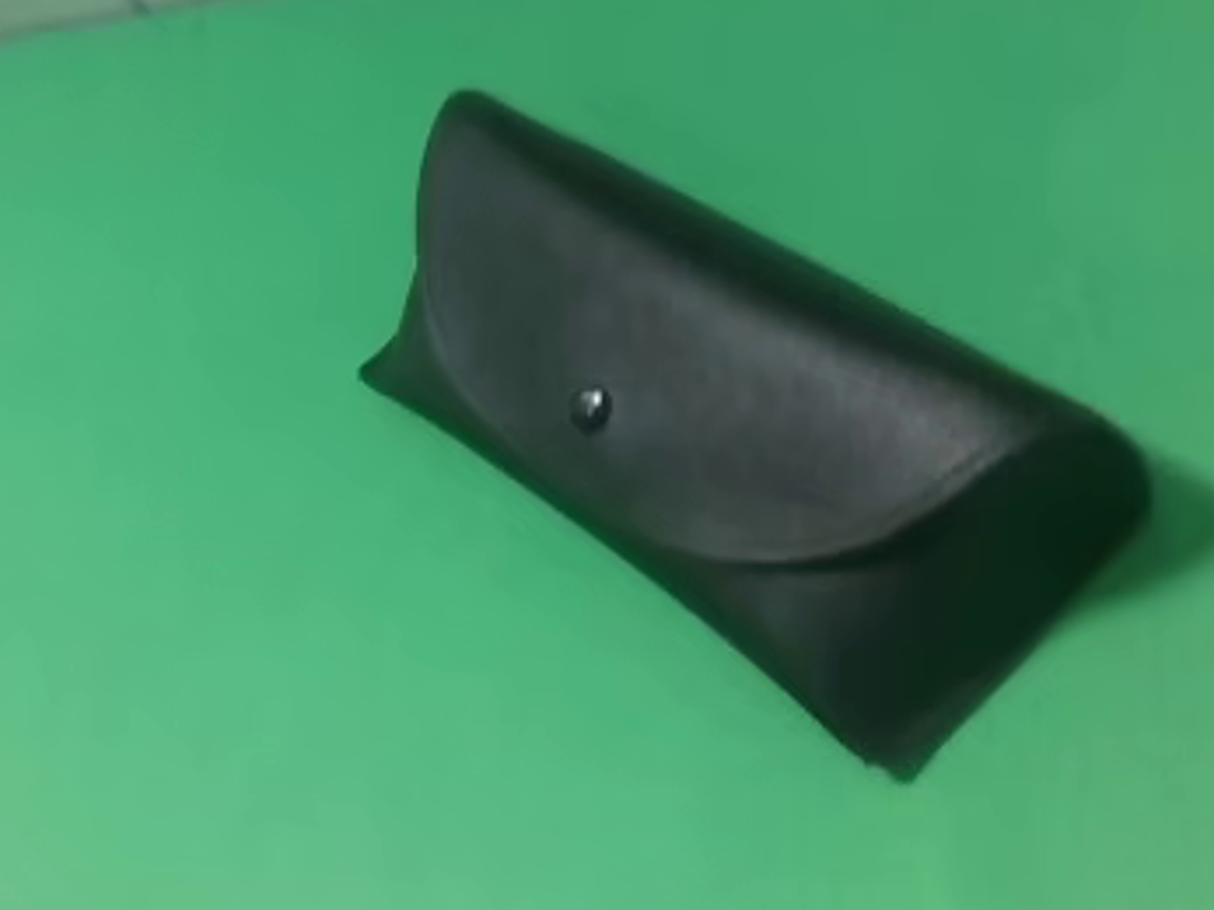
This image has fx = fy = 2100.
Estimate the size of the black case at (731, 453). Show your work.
Real size ≈ 14.3 cm
Edges: (414, 284), (1047, 621)
Size in pixels = √((1047 - 414)² + (621 - 284)²) = 717 px
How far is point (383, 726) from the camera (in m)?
0.439
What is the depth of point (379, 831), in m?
0.426
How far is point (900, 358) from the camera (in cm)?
38.4
